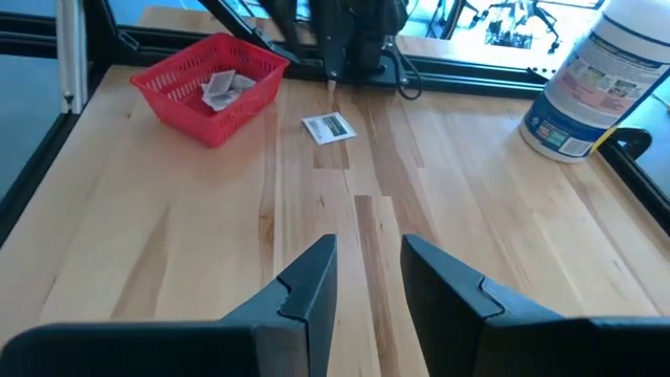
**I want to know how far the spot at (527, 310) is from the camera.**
Estimated at 2.4 inches.

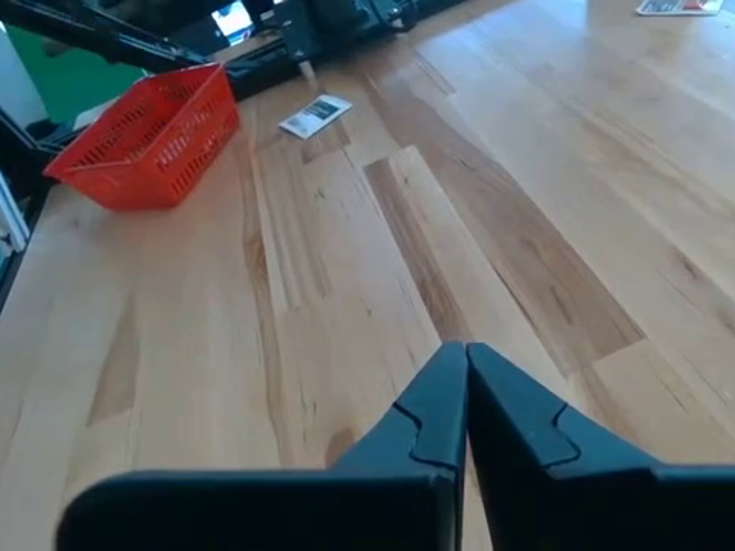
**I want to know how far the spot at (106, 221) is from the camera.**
Estimated at 18.9 inches.

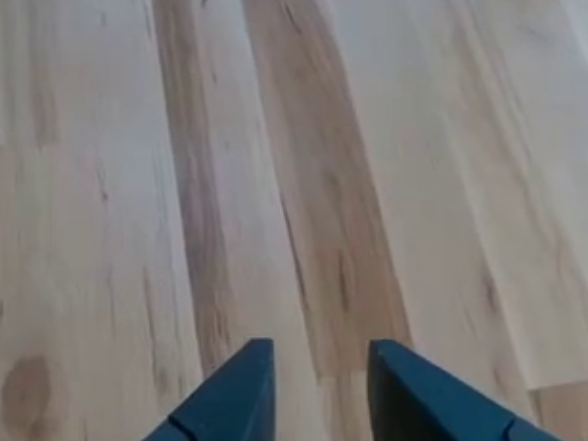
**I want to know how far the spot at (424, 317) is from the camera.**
Estimated at 10.4 inches.

